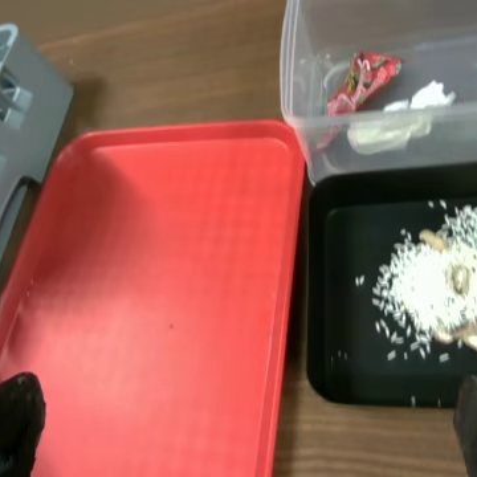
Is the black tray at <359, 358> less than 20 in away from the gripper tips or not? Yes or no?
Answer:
Yes.
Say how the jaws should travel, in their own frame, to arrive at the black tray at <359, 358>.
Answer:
Right: 3.3 in / down: 6.0 in / forward: 7.6 in.
